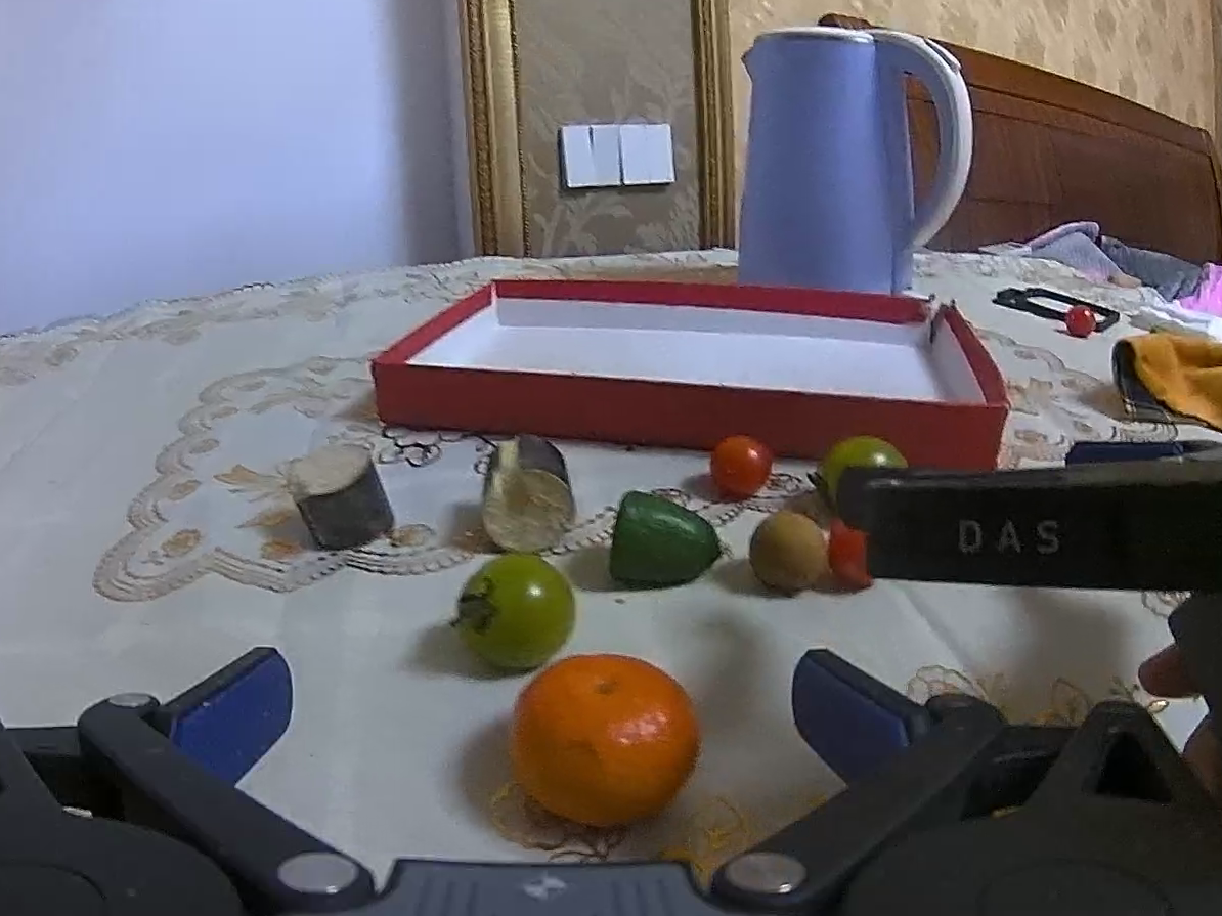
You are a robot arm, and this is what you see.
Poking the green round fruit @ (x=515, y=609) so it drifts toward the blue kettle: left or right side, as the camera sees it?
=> Left.
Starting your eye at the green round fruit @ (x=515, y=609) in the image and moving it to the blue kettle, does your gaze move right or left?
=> Right.
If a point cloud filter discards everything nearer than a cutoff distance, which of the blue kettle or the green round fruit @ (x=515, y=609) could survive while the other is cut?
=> The blue kettle.
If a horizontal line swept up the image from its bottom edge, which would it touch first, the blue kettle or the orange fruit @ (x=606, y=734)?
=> The orange fruit.
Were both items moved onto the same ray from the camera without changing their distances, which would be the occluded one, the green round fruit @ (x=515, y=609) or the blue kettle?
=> The blue kettle.
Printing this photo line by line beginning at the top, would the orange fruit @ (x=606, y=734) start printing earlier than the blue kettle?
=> No.
